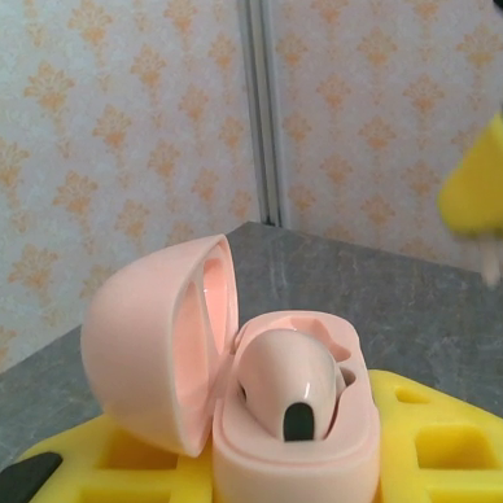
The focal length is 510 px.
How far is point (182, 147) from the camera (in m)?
0.730
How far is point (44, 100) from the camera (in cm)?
55.0
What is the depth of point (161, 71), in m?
0.676
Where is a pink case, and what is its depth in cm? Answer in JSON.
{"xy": [297, 480], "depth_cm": 5.1}
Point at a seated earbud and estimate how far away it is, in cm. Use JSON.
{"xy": [287, 381], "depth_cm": 5.7}
